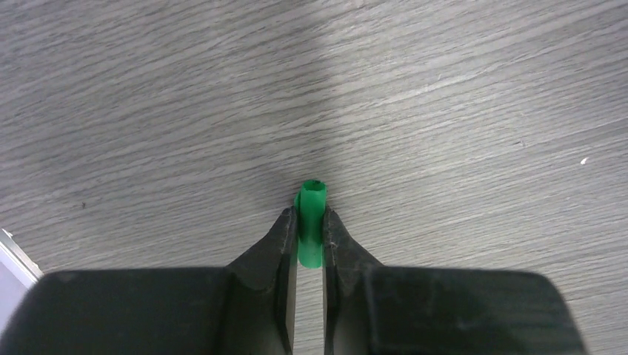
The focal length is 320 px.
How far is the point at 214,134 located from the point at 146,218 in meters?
0.057

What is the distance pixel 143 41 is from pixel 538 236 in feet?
0.629

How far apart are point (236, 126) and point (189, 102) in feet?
0.067

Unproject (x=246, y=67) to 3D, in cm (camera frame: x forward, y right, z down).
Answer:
(12.0, -2.5, -4.2)

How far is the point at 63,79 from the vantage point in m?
0.122

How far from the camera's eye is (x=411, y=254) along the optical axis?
0.159 m

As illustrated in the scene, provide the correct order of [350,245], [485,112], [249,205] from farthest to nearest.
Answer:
[249,205], [485,112], [350,245]

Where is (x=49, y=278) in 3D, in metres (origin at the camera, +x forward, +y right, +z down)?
(0.033, -0.028, 0.010)

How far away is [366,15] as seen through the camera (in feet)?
0.366

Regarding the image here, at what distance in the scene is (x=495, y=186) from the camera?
5.58 inches

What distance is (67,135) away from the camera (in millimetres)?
133

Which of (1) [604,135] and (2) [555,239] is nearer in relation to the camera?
(1) [604,135]

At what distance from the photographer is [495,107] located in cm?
12.6

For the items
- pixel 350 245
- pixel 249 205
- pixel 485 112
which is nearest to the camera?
pixel 350 245

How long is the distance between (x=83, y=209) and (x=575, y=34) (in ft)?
0.709

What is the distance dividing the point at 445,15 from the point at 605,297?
0.577ft

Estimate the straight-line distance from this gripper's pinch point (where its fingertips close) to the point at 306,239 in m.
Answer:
0.012

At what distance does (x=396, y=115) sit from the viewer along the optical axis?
0.418ft

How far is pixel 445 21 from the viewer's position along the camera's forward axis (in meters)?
0.112

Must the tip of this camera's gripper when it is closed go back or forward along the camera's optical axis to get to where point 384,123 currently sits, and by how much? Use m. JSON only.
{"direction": "back", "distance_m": 0.020}

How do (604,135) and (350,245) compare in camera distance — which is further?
(604,135)

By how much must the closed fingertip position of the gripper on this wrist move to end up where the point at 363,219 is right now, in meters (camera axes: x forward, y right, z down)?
(0.001, 0.026, 0.001)

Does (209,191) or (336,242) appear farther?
(209,191)

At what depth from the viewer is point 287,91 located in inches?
4.88

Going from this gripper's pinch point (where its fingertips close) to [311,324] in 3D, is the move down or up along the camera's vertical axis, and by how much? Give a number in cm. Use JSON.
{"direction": "down", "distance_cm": 6.6}

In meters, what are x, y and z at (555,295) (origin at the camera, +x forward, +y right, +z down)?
(0.032, 0.024, 0.012)
